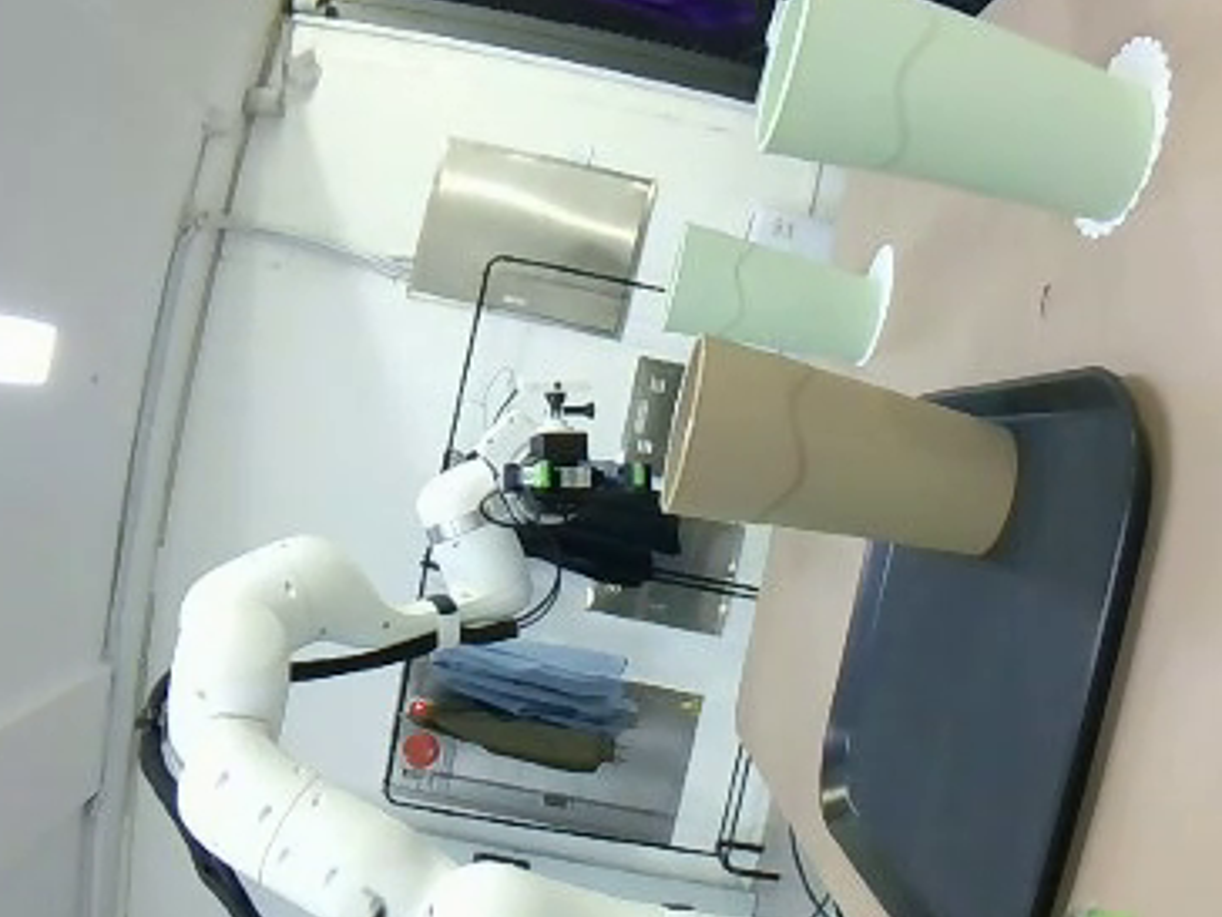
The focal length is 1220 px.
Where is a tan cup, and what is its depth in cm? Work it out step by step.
Location: (787, 441)
Opposite edges: (833, 532), (854, 379)
Apparent size = √((854 − 833)² + (532 − 379)²) = 154 px
Physical size ≈ 7.1 cm
Distance from the camera = focal length × physical size / apparent size = 1220 × 7.1 / 154 = 56.2 cm
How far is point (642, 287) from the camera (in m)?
4.282
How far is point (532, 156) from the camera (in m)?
4.207
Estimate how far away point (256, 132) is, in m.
4.058
